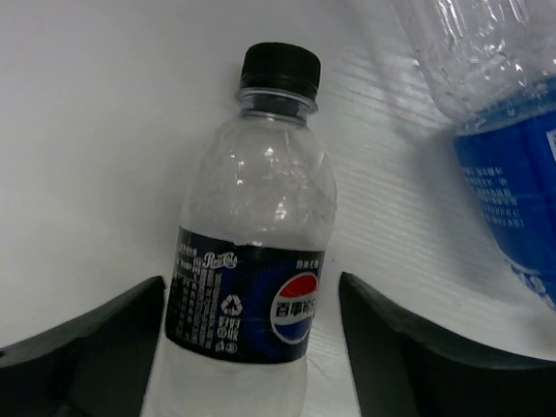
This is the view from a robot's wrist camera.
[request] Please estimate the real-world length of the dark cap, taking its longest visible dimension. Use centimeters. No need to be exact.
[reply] Somewhere around 3 centimetres.
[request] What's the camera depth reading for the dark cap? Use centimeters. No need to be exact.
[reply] 13 centimetres from the camera.
